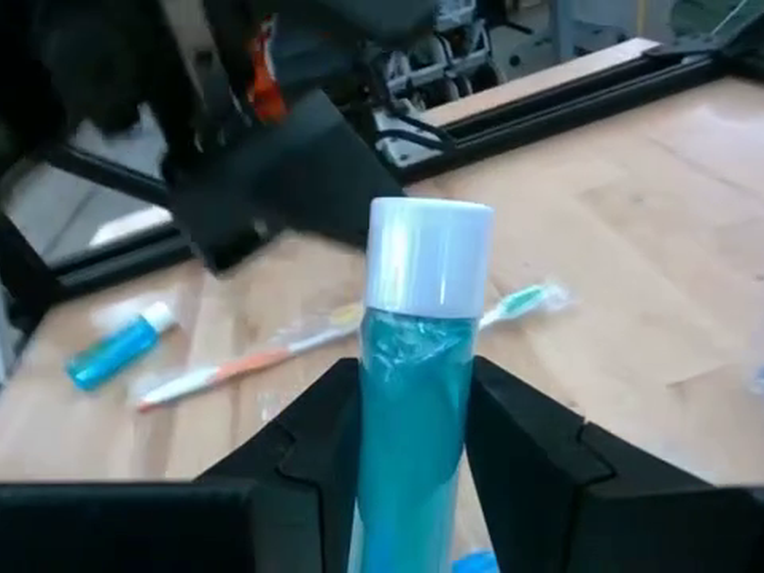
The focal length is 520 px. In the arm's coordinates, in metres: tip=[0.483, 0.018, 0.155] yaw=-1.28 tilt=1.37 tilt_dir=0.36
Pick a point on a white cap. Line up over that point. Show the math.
White cap: at (428, 260)
Going straight down, the gripper lands at: (409, 376)
Error right in the picture ≈ 0.011 m
Error up in the picture ≈ -0.004 m
Picture right, in the arm's axes = (cos(yaw), sin(yaw)) = (cos(-1.28), sin(-1.28)) = (0.287, -0.958)
Picture up, in the arm's axes = (-sin(yaw), cos(yaw)) = (0.958, 0.287)
Move = error right × picture right + error up × picture up = 0.011 × (0.287, -0.958) + (-0.004) × (0.958, 0.287) = (-0.001, -0.012) m
Target = tip + move = (0.483, 0.018) + (-0.001, -0.012) = (0.482, 0.006) m
Distance to move = √((-0.001)² + (-0.012)²) = 0.012 m
Lined up to begin with (within 0.02 m)? 0.012 < 0.02, so yes
